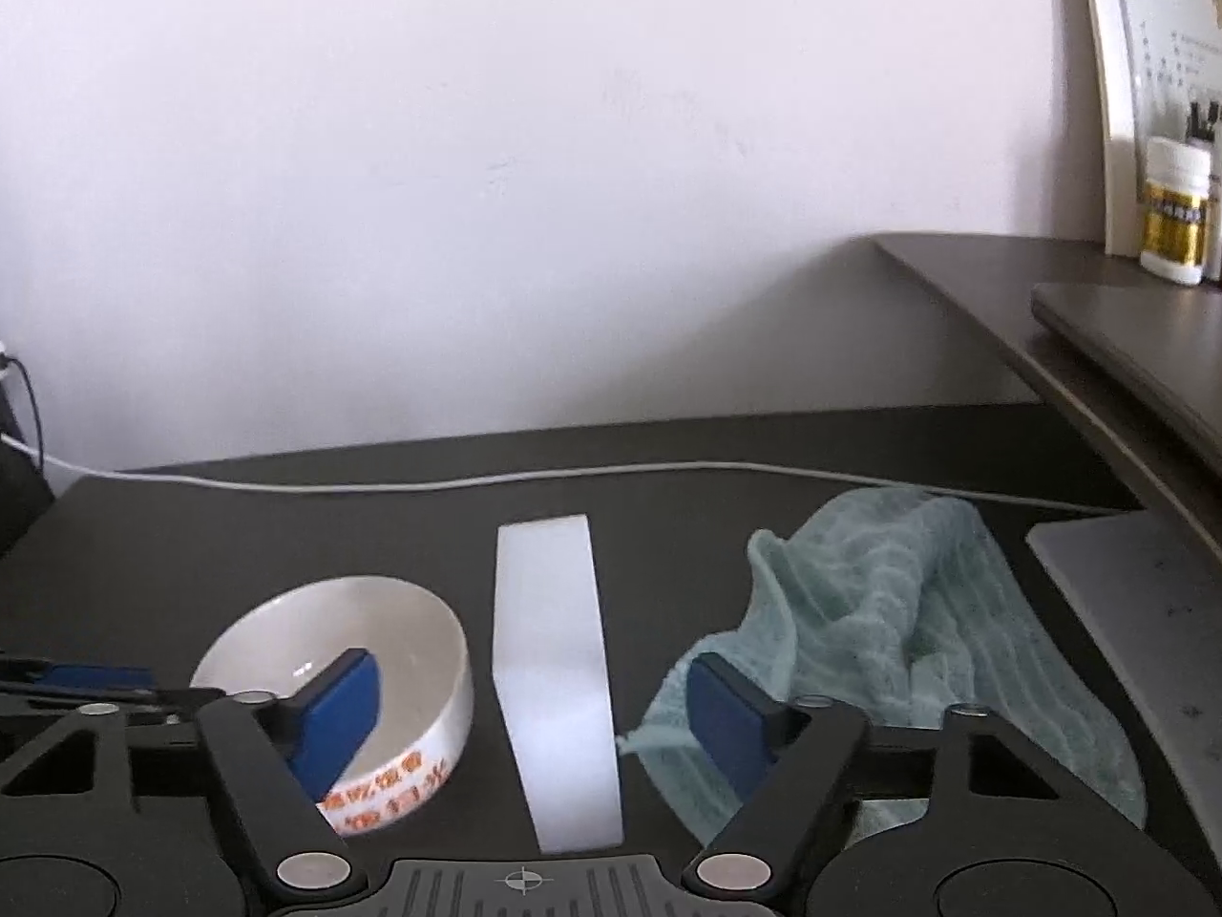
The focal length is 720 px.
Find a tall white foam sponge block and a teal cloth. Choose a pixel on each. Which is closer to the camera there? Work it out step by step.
Tall white foam sponge block: pixel (551, 652), depth ≈ 19.6 cm
Teal cloth: pixel (895, 609), depth ≈ 26.0 cm
Depths: 19.6 < 26.0
Answer: tall white foam sponge block
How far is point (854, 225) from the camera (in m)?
0.39
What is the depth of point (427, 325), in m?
0.49
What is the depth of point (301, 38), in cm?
37.0
